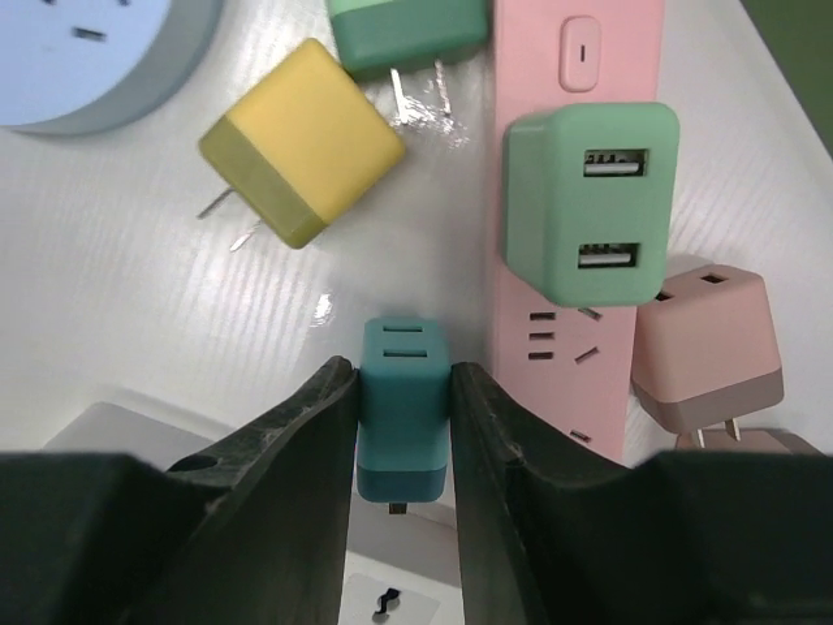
If the yellow plug @ (x=305, y=143) shifted slightly right in the frame, would the horizontal distance between the yellow plug @ (x=305, y=143) and the teal plug @ (x=588, y=168) shrink? Yes
If objects are stored in an array ordered by image column, with index 0 at the left, which gets index 0: the teal plug @ (x=588, y=168) or the yellow plug @ (x=305, y=143)? The yellow plug
